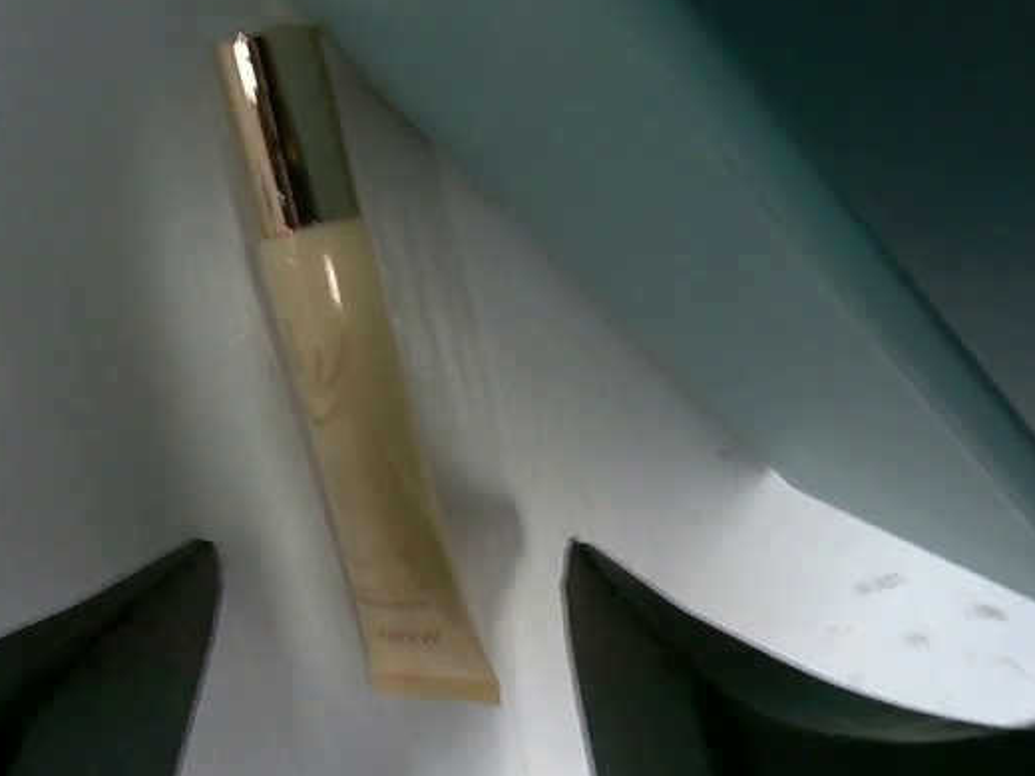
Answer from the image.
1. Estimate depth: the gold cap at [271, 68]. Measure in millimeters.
122 mm
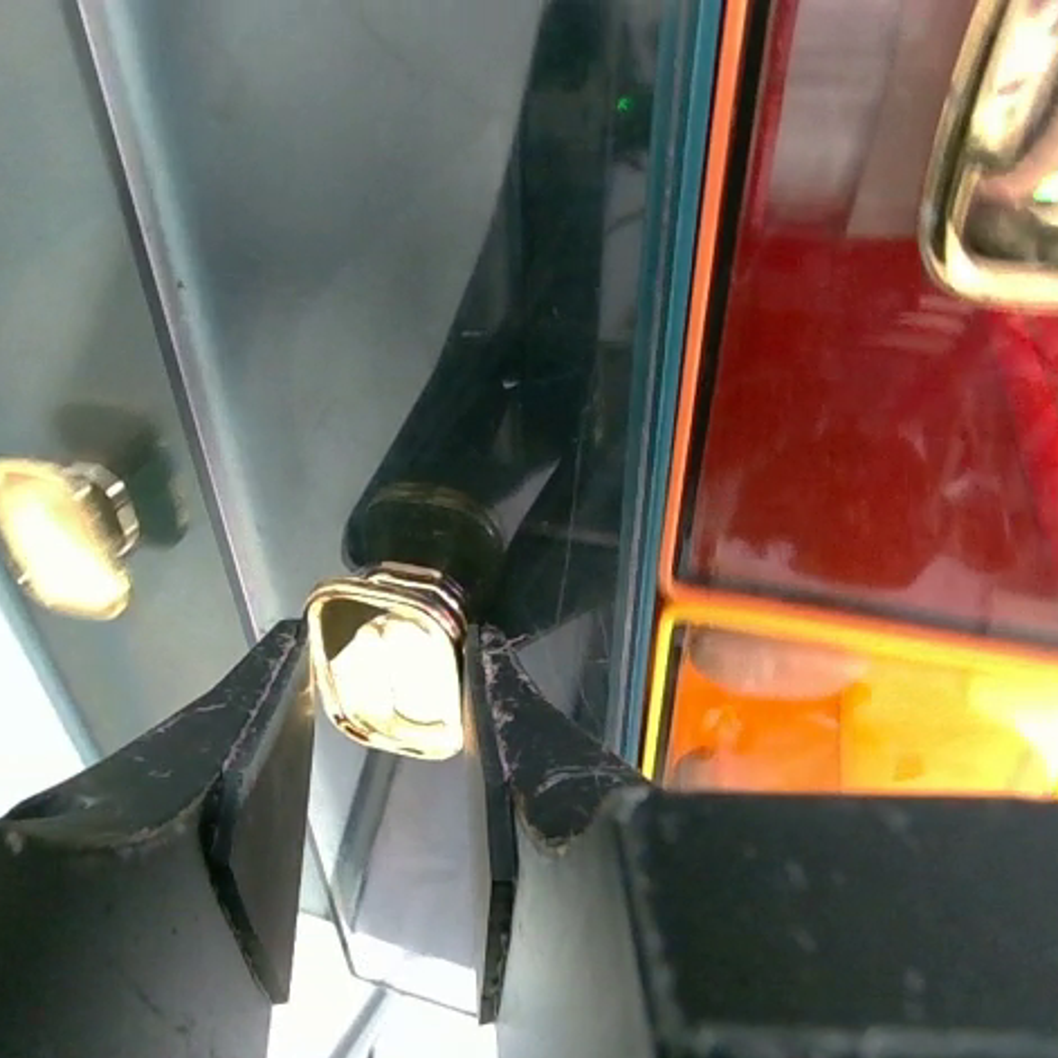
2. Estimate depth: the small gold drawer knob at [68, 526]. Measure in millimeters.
175 mm
